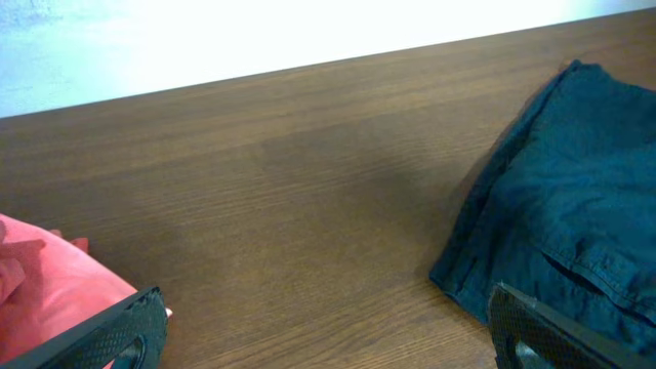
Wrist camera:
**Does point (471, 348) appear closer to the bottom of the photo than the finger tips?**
Yes.

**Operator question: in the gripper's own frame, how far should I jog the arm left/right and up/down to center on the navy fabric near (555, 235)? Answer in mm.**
Move 232 millimeters right and 123 millimeters down.

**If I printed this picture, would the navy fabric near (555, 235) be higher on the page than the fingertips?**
Yes.

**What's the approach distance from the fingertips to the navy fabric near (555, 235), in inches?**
Close to 8.3 inches.

